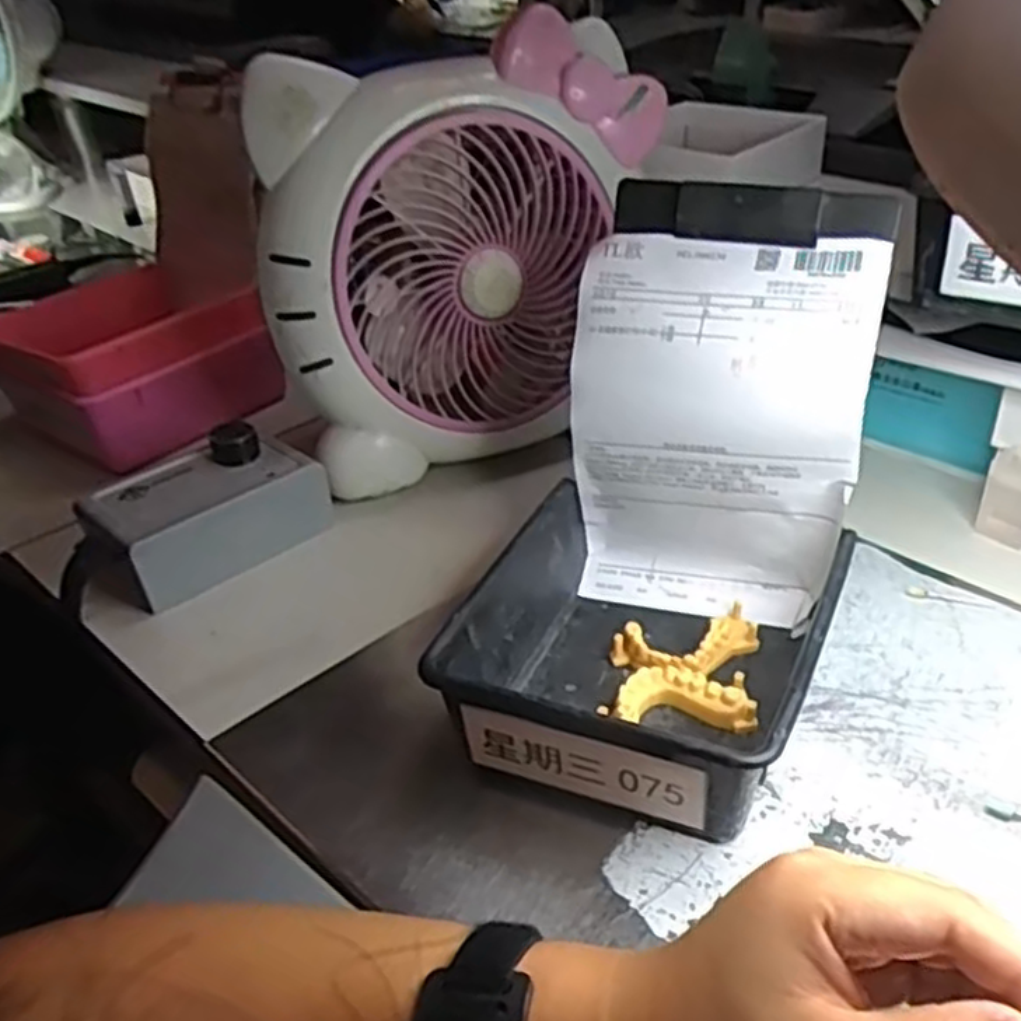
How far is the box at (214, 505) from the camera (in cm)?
60.7
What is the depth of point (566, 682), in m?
0.434
